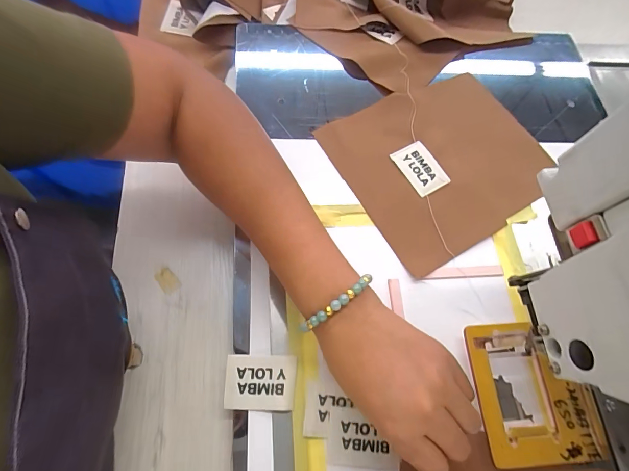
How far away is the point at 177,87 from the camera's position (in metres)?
0.250

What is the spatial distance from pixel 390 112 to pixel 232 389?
325 millimetres

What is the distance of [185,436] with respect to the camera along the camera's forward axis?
28.4cm

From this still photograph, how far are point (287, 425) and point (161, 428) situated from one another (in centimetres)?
10.4

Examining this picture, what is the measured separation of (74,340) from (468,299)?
0.308m

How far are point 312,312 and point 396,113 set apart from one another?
258 millimetres

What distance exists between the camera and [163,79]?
0.245m

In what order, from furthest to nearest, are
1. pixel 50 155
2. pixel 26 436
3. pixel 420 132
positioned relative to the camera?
pixel 420 132 > pixel 50 155 > pixel 26 436

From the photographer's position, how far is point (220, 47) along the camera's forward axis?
1.420 feet

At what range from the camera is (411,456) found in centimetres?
21.9

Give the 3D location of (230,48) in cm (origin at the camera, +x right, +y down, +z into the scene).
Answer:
(-10.6, -23.4, 43.7)

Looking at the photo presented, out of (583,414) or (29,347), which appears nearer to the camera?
(29,347)

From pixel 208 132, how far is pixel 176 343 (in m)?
0.187

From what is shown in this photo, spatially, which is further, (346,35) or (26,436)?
(346,35)

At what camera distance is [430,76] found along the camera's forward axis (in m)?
0.422

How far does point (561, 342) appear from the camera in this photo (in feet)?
0.733

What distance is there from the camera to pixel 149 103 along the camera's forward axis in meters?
0.247

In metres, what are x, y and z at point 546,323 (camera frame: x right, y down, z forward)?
(0.156, 0.060, 0.235)

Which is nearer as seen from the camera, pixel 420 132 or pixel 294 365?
pixel 294 365

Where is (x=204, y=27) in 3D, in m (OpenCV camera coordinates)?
(-0.129, -0.246, 0.412)

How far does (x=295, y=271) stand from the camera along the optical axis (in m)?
0.255

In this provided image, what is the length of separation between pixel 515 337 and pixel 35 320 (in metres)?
0.337

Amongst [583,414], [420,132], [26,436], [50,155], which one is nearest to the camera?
[26,436]
